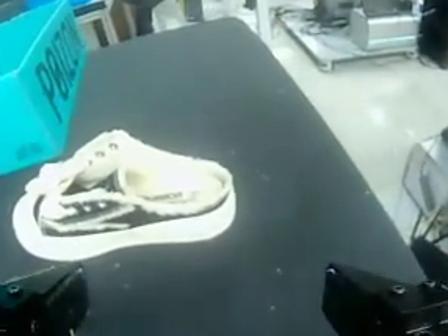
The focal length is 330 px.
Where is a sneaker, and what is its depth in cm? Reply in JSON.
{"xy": [122, 193], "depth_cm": 30.4}
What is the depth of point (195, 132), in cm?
46.8
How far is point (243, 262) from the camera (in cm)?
31.2
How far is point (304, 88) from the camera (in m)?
1.749
